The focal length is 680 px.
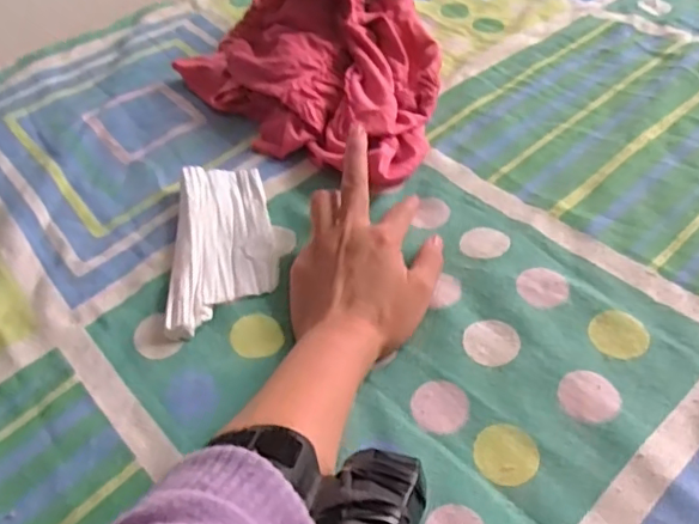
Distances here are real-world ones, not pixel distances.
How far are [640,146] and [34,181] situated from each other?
1.648 feet

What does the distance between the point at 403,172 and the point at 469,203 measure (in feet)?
0.201

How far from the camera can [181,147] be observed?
24.18 inches

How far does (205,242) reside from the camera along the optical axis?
0.495 m

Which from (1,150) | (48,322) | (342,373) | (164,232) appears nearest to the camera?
(342,373)

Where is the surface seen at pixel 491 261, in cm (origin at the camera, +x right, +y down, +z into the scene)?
(9.8, 0.0, 46.5)

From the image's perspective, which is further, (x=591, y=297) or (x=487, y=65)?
(x=487, y=65)

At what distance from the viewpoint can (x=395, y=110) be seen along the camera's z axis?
22.81 inches

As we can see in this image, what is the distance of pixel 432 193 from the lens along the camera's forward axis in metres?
0.534

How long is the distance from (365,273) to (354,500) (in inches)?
7.05

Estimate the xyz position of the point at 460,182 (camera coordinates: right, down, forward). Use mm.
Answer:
(89, -63, 538)

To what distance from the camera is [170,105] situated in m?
0.656

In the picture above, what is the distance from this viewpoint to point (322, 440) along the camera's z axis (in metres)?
0.331

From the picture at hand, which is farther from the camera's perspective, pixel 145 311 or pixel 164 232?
pixel 164 232

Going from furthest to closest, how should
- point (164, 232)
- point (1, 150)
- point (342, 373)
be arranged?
point (1, 150), point (164, 232), point (342, 373)

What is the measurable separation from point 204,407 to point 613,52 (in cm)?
51.7

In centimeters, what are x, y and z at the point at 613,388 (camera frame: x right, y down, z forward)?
(15.2, 7.2, 38.2)

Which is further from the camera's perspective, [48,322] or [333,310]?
[48,322]

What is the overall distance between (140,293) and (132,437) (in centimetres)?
11.6

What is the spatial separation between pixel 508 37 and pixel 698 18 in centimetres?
19.8

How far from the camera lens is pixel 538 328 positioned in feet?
1.379

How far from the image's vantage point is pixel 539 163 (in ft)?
1.789

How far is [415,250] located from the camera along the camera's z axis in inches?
18.74
